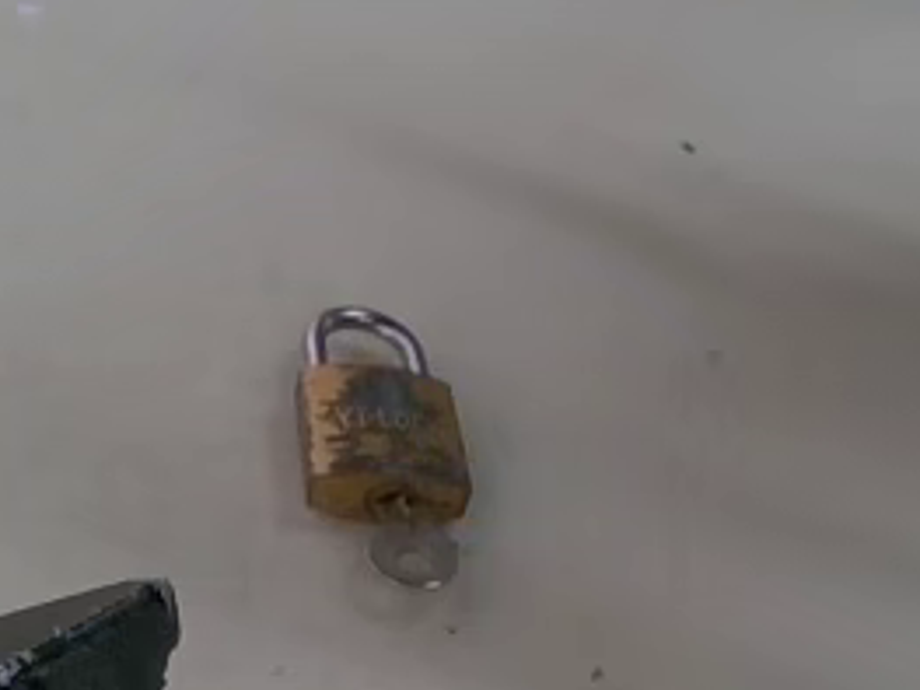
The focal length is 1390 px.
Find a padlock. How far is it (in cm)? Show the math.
Pixel: (386, 450)
Edges: (303, 423), (453, 410)
Size in the image = √((453 - 303)² + (423 - 410)²) = 151 px
Physical size ≈ 2.2 cm
Depth = focal length × physical size / size in the image = 1390 × 2.2 / 151 = 20.3 cm
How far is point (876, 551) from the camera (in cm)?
21.0
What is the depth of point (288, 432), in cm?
19.7
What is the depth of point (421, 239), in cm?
23.8
